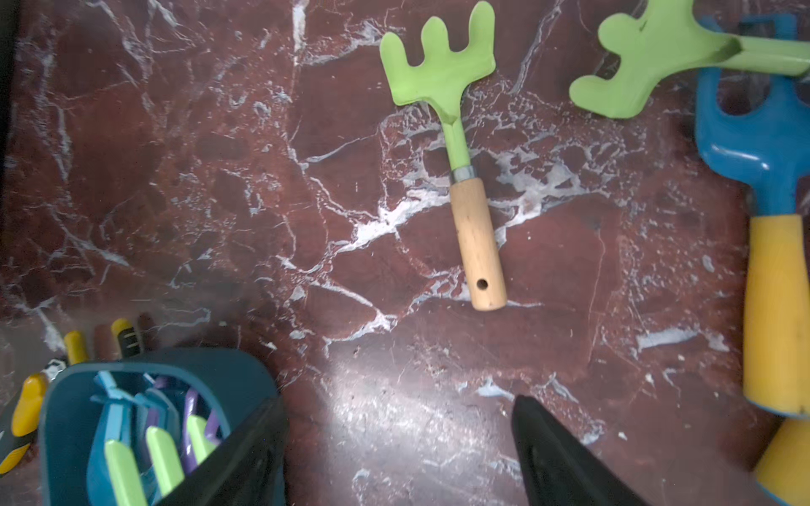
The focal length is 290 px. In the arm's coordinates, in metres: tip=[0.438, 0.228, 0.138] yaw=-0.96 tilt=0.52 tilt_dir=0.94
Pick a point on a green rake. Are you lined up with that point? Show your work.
Green rake: pixel (460, 153)
Where the gripper would land: (428, 325)
Error right in the picture ≈ 0.023 m
Error up in the picture ≈ 0.113 m
Picture right, in the arm's axes = (cos(yaw), sin(yaw)) = (cos(-0.96), sin(-0.96)) = (0.574, -0.819)
Picture up, in the arm's axes = (-sin(yaw), cos(yaw)) = (0.819, 0.574)
Move = error right * picture right + error up * picture up = 0.023 * (0.574, -0.819) + 0.113 * (0.819, 0.574) = (0.106, 0.046) m
Target = tip + move = (0.438, 0.228) + (0.106, 0.046) = (0.544, 0.274) m
Length of the move = sqrt(0.106^2 + 0.046^2) = 0.116 m
Lined up (within 0.02 m)? 0.116 >= 0.02, so no
